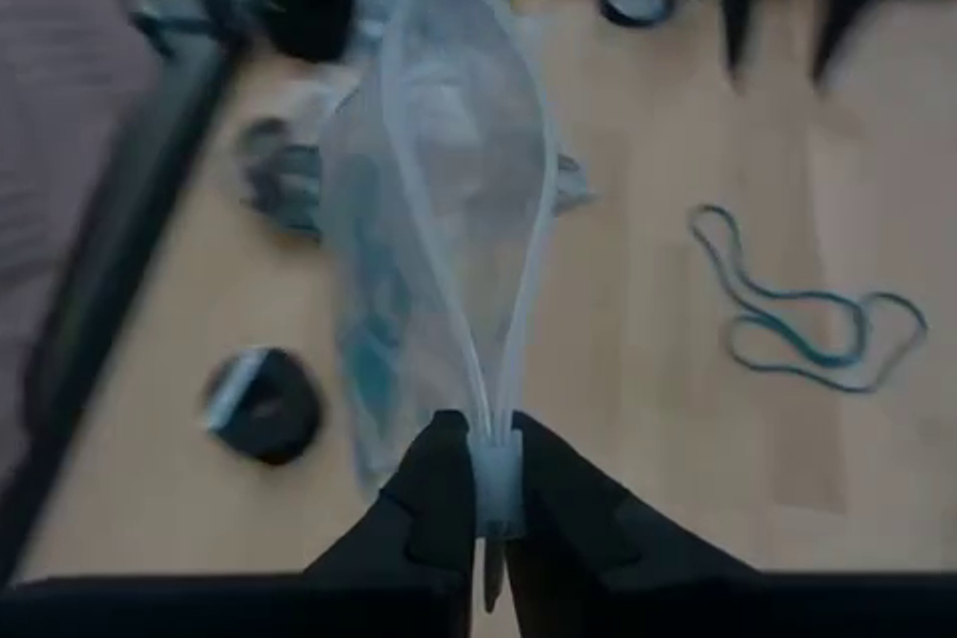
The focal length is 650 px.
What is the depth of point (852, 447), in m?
0.376
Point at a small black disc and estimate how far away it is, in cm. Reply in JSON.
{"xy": [266, 401], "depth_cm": 38.8}
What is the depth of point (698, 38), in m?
0.545
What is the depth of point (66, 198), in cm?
123.7
